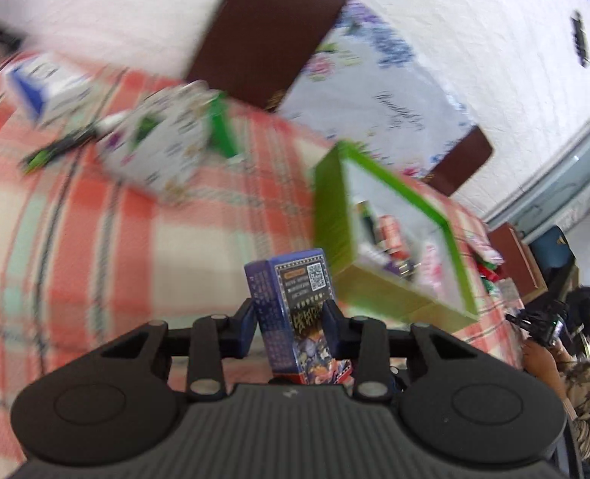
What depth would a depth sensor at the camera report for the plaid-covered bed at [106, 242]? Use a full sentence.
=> The plaid-covered bed at [106, 242] sits 0.185 m from the camera.
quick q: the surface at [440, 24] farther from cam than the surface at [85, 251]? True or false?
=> True
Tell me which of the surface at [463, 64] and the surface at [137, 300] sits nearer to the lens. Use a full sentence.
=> Of the surface at [463, 64] and the surface at [137, 300], the one in front from the camera's view is the surface at [137, 300].
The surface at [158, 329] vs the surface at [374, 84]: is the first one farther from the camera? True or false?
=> False
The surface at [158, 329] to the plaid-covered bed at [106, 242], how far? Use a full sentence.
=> Measured point to point, the surface at [158, 329] and the plaid-covered bed at [106, 242] are 0.145 m apart.
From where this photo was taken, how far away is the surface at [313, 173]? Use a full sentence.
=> The camera sees the surface at [313, 173] at a depth of 0.405 m.
